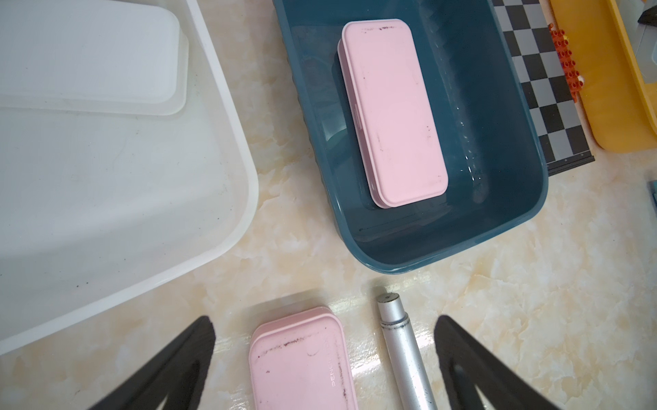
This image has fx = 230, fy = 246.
- How long is the top pink case seen at (386, 91) please?
- 19.3 cm
- With the gripper opened to 20 cm, will the top pink case seen at (386, 91) fit between the fingers?
- yes
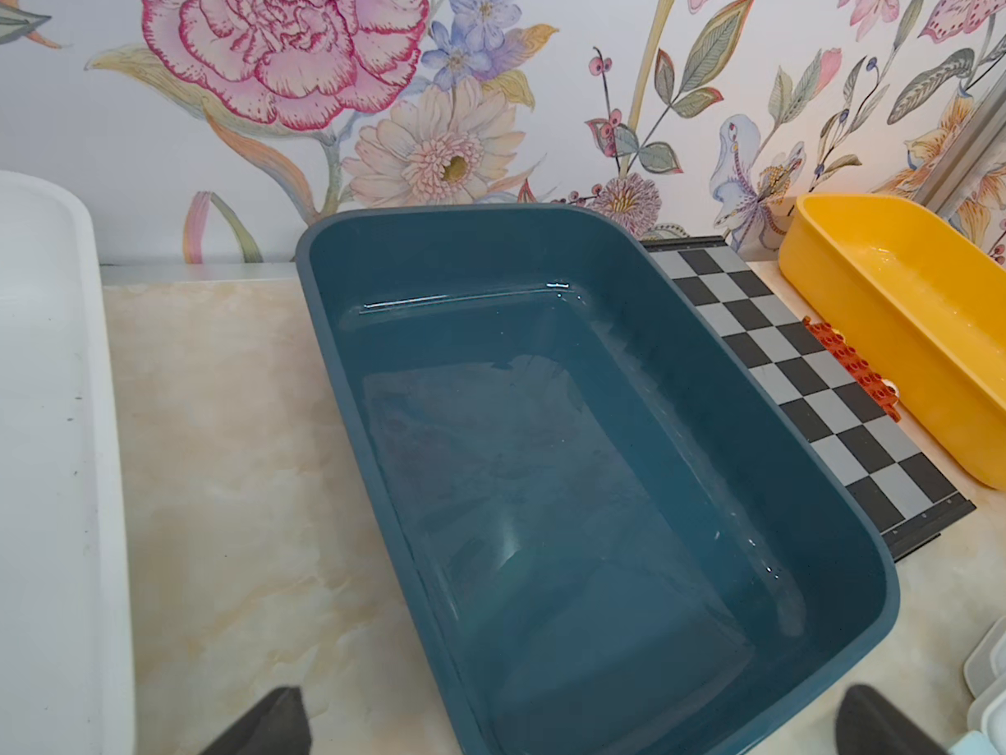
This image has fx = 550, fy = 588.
- With the gripper opened to 20 cm, will the dark blue bin seen at (645, 571) fit between the fingers?
- no
